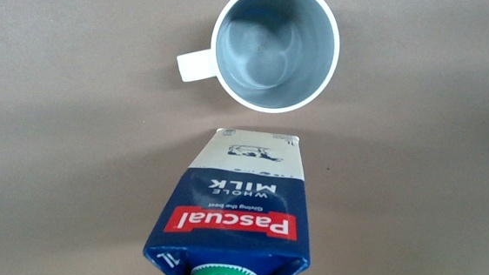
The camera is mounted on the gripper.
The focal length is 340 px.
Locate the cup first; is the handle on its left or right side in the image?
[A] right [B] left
B

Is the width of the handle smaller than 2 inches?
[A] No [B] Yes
B

